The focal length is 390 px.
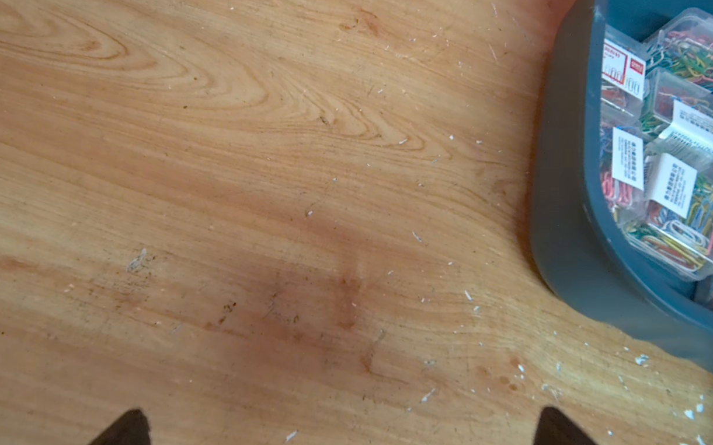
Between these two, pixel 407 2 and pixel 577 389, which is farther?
pixel 407 2

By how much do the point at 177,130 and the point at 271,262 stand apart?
0.088 m

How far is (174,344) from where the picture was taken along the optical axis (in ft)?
0.577

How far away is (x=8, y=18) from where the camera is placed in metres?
0.213

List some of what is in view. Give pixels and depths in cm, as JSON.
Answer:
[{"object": "storage box", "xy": [563, 172], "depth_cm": 19.0}]

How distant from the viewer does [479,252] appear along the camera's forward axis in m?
0.223

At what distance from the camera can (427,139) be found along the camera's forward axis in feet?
0.797

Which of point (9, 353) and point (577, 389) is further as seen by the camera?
point (577, 389)

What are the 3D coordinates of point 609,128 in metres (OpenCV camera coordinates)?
(0.153, -0.054, 0.242)

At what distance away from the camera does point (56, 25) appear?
0.715 feet

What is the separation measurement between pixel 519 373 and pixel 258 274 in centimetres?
13.9

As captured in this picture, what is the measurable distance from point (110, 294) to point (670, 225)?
0.964 feet

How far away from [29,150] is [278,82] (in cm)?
13.5

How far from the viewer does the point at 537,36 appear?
0.297 m

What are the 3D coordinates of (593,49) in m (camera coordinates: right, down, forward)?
(0.116, -0.080, 0.194)

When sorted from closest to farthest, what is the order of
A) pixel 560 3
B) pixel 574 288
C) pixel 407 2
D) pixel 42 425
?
pixel 42 425
pixel 574 288
pixel 407 2
pixel 560 3

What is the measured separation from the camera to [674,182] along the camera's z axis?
231mm

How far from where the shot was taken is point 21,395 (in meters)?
0.157
